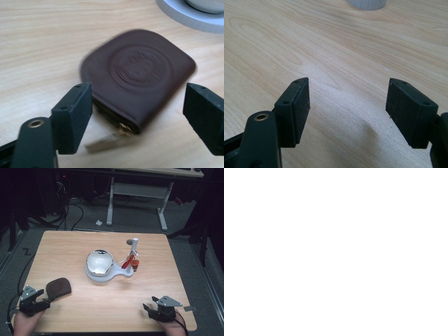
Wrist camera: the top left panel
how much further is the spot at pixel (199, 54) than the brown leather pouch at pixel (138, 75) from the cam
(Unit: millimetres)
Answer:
62
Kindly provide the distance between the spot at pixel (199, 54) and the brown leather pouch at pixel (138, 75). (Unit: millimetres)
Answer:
119
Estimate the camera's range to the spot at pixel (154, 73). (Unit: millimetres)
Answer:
139
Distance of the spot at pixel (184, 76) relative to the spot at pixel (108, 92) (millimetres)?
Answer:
75
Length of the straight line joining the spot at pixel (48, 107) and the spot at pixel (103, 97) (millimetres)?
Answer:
55
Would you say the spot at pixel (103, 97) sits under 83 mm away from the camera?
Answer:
No.
